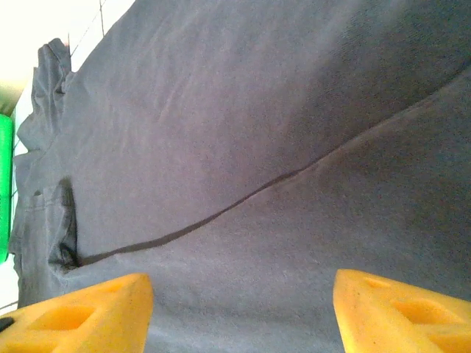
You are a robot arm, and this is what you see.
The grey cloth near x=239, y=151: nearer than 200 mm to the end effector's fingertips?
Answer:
yes
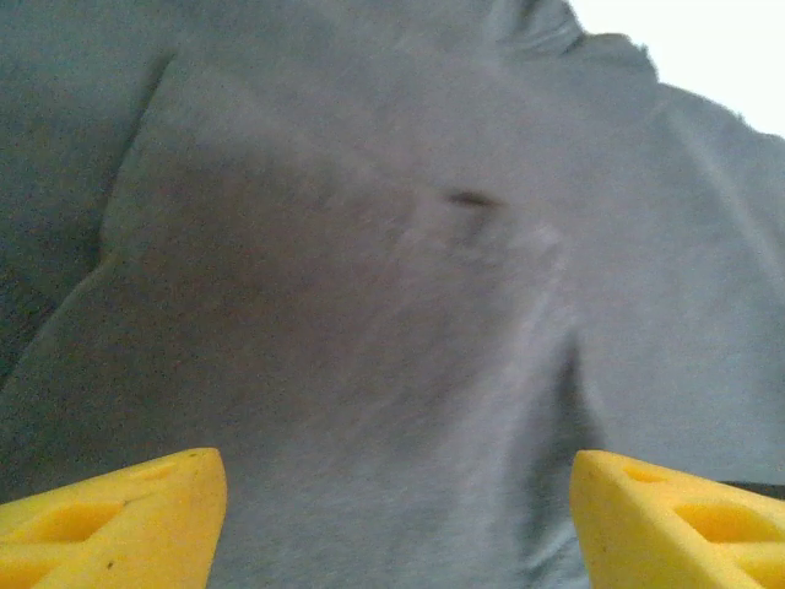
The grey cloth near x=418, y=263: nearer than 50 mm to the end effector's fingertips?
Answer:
no
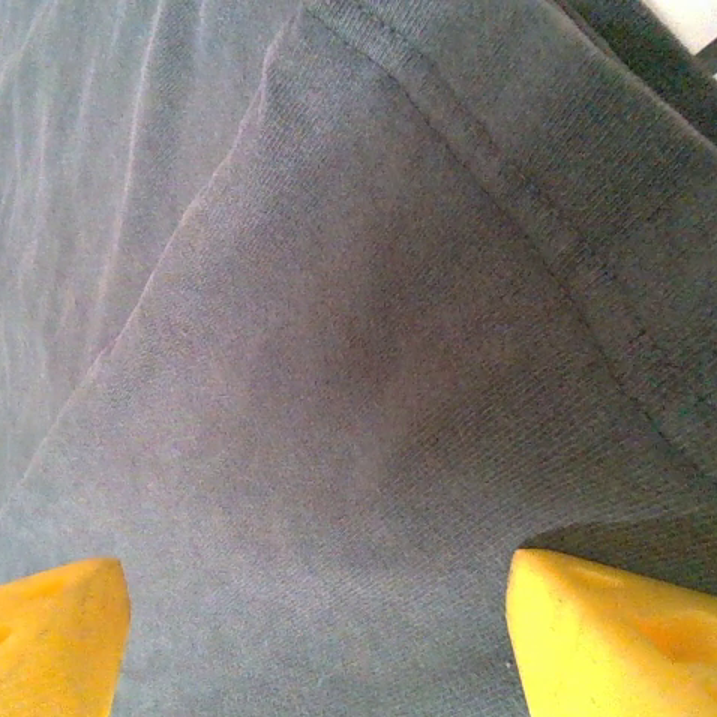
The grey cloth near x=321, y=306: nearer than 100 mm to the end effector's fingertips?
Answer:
yes
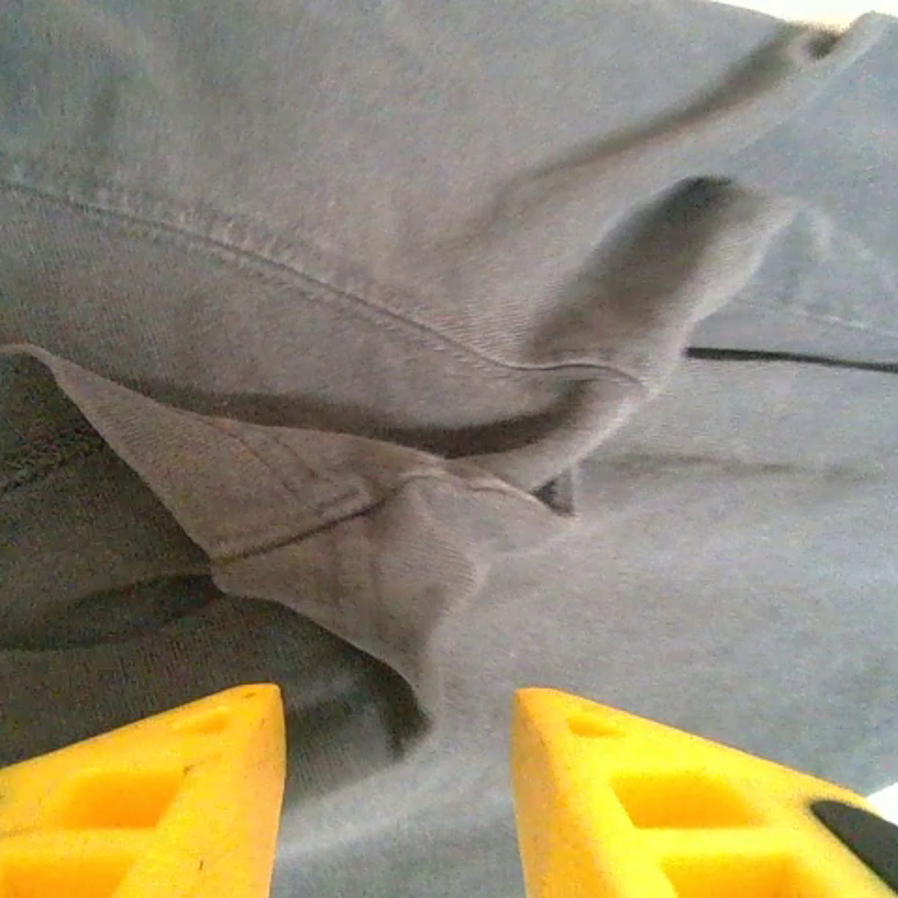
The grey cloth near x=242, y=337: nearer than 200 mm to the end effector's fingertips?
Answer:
yes
